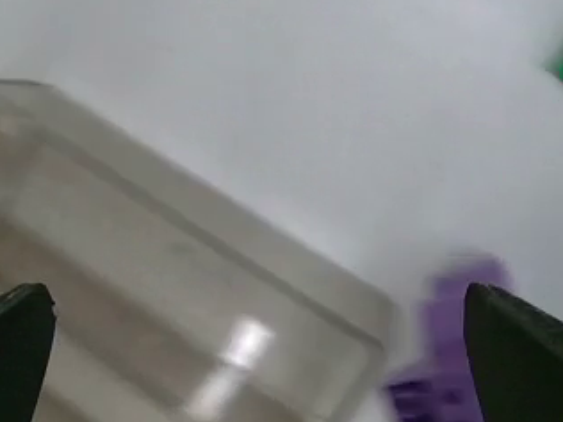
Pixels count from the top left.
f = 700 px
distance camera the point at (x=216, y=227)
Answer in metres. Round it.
Roughly 0.34 m from the viewpoint.

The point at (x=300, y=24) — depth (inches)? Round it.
12 in from the camera.

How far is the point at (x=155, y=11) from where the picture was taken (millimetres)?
323 mm from the camera.

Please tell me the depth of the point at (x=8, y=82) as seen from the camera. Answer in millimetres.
Its depth is about 351 mm.

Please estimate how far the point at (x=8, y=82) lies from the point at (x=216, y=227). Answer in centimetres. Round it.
Around 13 cm.

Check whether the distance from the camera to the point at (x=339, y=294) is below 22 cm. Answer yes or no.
no

